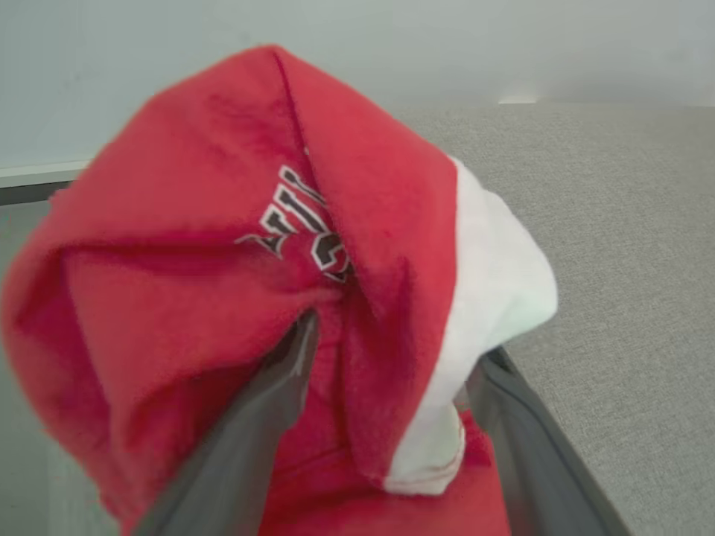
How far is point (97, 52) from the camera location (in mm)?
414

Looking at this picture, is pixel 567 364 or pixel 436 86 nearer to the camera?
pixel 567 364

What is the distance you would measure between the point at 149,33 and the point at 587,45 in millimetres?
529

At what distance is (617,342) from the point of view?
185mm

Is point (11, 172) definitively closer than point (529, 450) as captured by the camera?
No

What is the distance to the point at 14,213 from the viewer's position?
523mm

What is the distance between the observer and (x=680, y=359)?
182 millimetres

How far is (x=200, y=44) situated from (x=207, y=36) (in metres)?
0.012

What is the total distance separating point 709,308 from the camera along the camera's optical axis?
197mm

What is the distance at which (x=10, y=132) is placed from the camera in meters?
0.477

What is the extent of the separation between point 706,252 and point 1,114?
2.349ft

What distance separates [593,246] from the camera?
0.708 feet

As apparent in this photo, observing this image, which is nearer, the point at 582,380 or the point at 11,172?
the point at 582,380

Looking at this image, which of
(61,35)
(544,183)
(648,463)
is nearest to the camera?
(648,463)

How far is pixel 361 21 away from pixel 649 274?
0.394m

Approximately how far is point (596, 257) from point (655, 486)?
12.9cm

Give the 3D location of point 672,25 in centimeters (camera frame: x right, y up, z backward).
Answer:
(42.0, 32.8, -45.1)

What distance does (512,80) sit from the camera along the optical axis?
0.512 m

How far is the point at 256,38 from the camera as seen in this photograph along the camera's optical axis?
42.5cm

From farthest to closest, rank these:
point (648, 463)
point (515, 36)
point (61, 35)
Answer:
point (515, 36) > point (61, 35) > point (648, 463)

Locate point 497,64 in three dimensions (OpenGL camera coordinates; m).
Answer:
(0.187, 0.274, -0.487)

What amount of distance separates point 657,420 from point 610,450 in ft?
0.116

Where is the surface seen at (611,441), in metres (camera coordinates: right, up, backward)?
(0.126, -0.086, -0.161)
